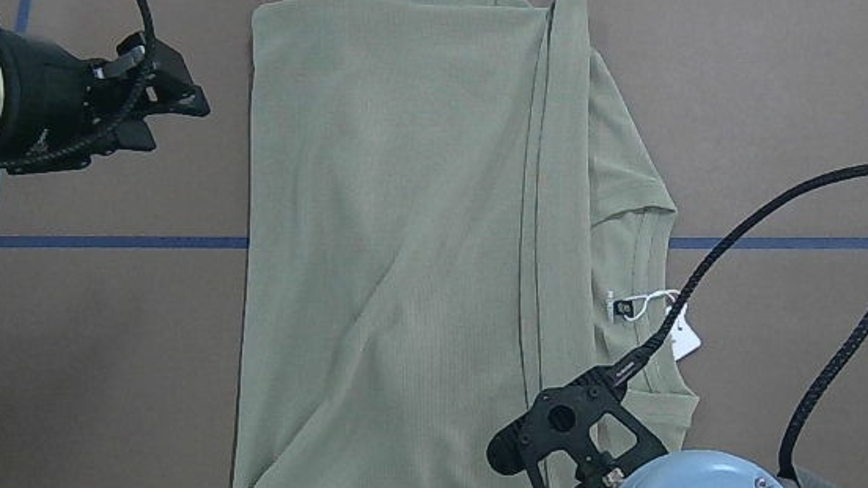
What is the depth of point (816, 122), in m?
0.94
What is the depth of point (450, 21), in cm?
95.6
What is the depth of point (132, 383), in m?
0.85
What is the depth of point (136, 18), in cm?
97.5
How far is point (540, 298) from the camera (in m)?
0.87
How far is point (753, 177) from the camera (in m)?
0.93
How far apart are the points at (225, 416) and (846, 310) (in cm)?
49.9
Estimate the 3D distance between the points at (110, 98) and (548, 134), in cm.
38.3
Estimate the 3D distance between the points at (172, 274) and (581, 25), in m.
0.41
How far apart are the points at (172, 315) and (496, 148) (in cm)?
29.8
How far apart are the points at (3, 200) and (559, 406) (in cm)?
55.9
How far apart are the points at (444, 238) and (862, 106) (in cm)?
38.2
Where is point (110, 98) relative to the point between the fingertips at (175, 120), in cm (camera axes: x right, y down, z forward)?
-0.7, 1.2, -10.9
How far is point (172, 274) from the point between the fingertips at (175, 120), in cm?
15.5
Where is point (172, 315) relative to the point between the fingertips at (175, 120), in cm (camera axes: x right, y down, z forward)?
-3.1, 13.2, 9.7
